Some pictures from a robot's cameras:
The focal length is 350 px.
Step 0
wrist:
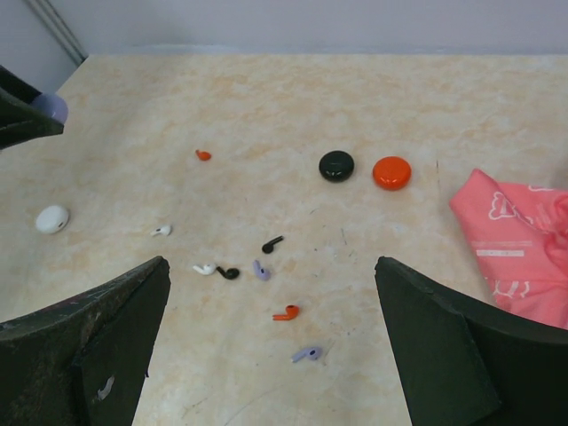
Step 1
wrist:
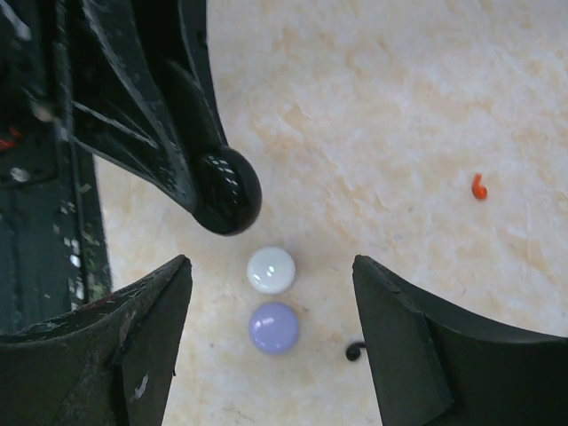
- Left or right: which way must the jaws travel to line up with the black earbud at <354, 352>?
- Right
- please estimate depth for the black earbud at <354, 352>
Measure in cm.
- ~34.8 cm
